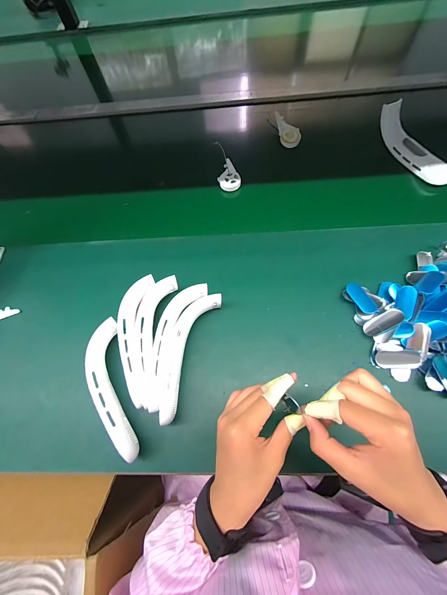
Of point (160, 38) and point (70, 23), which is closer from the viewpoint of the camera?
point (70, 23)

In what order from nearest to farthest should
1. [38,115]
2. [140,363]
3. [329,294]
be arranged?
1. [140,363]
2. [329,294]
3. [38,115]

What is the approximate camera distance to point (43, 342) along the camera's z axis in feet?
1.415

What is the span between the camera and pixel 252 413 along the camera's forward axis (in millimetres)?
239

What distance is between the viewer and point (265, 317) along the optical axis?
420 mm

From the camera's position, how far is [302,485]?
41.3cm

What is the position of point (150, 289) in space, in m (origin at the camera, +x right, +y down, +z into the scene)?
(-0.120, -0.014, 0.420)

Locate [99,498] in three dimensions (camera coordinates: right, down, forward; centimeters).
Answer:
(-16.8, 27.1, 34.4)

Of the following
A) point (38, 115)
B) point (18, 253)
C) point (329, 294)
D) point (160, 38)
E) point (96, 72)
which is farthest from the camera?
point (160, 38)

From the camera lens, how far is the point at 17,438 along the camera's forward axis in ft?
1.306

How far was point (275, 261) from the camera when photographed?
43.8 centimetres

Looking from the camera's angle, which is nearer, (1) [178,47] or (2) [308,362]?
(2) [308,362]

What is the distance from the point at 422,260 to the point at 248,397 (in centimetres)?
38.2

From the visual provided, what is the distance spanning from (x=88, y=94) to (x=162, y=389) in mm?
1411

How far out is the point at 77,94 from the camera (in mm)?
1153

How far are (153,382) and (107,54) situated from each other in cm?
156.4

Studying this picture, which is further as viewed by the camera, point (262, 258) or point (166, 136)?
point (166, 136)

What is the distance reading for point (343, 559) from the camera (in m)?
0.218

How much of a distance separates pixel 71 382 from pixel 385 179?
0.722 m

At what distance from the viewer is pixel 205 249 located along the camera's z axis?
47.1 centimetres

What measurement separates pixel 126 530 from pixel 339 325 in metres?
0.418

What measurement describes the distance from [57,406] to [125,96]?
5.090 feet

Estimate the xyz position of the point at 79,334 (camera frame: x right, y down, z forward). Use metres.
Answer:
(-0.250, 0.064, 0.440)
